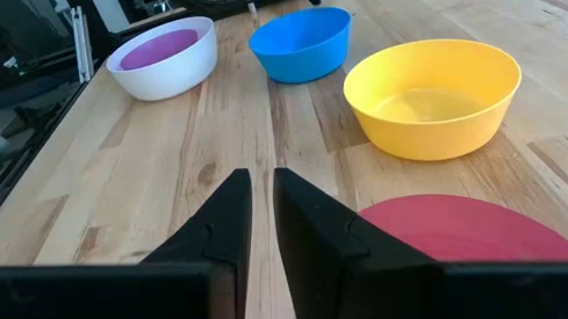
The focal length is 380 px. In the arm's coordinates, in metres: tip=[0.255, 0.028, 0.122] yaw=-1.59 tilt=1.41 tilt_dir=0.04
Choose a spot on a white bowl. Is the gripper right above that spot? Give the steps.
White bowl: pixel (163, 73)
Where the gripper would land: below the image
Error right in the image ~ -0.136 m
Error up in the image ~ 0.355 m
Image right, in the arm's axes = (cos(yaw), sin(yaw)) = (cos(-1.59), sin(-1.59)) = (-0.019, -1.000)
Image up, in the arm's axes = (-sin(yaw), cos(yaw)) = (1.000, -0.019)
Move = error right * image right + error up * image up = -0.136 * (-0.019, -1.000) + 0.355 * (1.000, -0.019) = (0.358, 0.129) m
New position = tip + move = (0.255, 0.028) + (0.358, 0.129) = (0.613, 0.157) m
Distance to move = sqrt(0.358**2 + 0.129**2) = 0.381 m
Lined up (within 0.02 m)? 0.381 >= 0.02, so no
